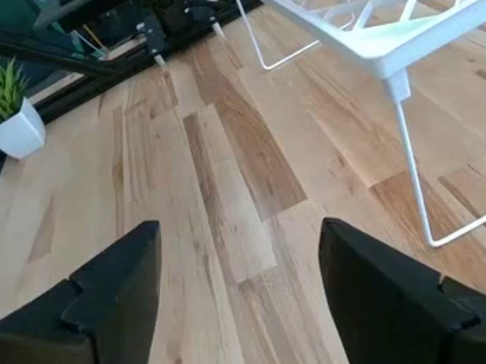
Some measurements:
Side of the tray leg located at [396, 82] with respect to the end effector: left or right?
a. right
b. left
a
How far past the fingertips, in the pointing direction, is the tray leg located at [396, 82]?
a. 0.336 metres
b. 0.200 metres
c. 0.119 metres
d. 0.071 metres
c
